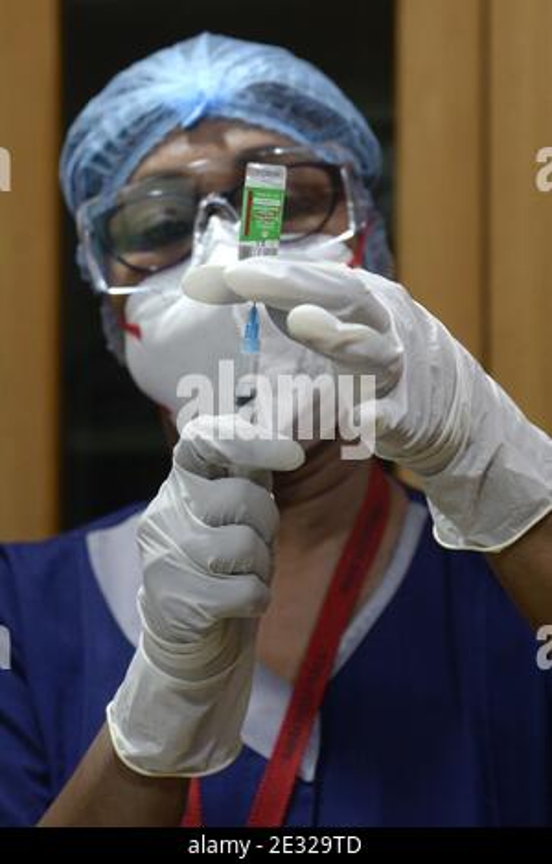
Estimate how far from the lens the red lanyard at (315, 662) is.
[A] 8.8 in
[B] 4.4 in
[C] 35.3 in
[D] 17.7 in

C

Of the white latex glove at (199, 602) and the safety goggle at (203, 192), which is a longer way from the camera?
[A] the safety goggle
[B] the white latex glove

A

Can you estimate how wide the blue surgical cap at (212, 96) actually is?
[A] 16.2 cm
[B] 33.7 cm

A

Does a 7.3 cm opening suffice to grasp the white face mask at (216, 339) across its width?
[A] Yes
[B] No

B

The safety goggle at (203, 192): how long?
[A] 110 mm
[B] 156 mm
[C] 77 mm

B

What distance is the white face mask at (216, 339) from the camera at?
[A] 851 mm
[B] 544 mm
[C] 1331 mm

A

